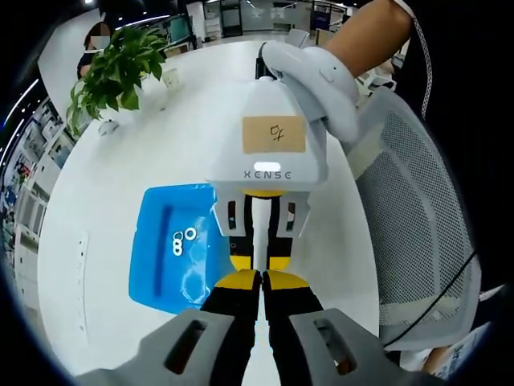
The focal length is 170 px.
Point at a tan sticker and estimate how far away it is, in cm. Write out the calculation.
Position in the image: (281, 133)
Opposite edges: (242, 135), (304, 133)
Size in pixels = sqrt((304 - 242)^2 + (135 - 133)^2) = 62 px
Physical size ≈ 2.5 cm
Depth = focal length * physical size / size in pixels = 170 * 2.5 / 62 = 6.9 cm
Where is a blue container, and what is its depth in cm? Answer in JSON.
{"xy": [166, 281], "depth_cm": 19.7}
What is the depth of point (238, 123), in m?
0.066
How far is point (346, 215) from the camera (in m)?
0.243
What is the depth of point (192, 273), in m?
0.206
